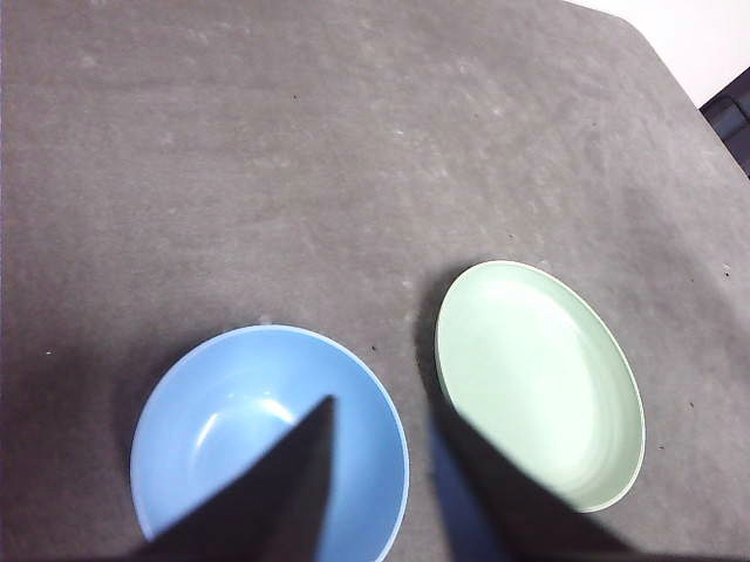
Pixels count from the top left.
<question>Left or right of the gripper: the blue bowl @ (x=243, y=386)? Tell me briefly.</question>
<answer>It's left for the blue bowl @ (x=243, y=386).</answer>
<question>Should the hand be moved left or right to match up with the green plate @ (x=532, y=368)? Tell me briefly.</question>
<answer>That's right.</answer>
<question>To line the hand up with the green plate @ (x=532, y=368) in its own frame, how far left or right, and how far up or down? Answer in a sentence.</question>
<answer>Move the gripper 119 millimeters to the right and 146 millimeters down.</answer>
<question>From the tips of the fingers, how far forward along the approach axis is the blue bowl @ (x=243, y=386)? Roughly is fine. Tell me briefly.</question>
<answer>The blue bowl @ (x=243, y=386): 160 millimeters.</answer>
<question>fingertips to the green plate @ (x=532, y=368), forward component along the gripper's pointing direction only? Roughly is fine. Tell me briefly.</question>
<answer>That'd be 275 millimeters.</answer>
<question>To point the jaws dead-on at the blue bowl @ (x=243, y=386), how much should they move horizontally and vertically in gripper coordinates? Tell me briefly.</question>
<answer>You'd move 82 millimeters to the left and 93 millimeters down.</answer>
